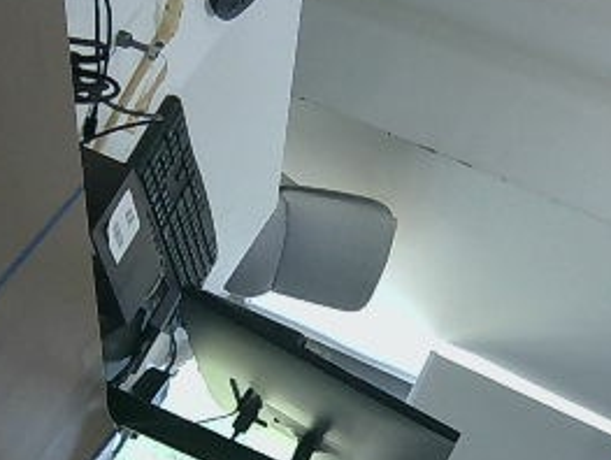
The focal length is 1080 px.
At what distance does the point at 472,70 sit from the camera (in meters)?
2.56

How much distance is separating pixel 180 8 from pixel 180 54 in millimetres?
92

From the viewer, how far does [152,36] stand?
1.12m

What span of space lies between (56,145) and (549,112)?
6.191ft

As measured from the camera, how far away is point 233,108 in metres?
1.45

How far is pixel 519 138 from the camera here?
8.084 feet

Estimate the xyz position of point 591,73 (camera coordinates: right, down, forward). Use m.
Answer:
(0.653, -0.356, 2.541)

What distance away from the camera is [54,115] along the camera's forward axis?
0.76m

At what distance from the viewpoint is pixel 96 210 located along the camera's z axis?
1004mm

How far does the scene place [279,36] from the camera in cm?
151.6

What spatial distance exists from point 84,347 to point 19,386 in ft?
0.38

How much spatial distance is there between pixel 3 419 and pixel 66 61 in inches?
12.39

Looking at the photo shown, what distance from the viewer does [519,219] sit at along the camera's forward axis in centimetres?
247.6

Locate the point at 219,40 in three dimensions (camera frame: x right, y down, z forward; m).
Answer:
(-0.102, -0.223, 1.304)

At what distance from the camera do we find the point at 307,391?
114.0 cm

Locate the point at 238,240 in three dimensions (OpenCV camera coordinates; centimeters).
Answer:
(-10.9, 1.7, 174.3)

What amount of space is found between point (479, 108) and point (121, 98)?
152.3 centimetres
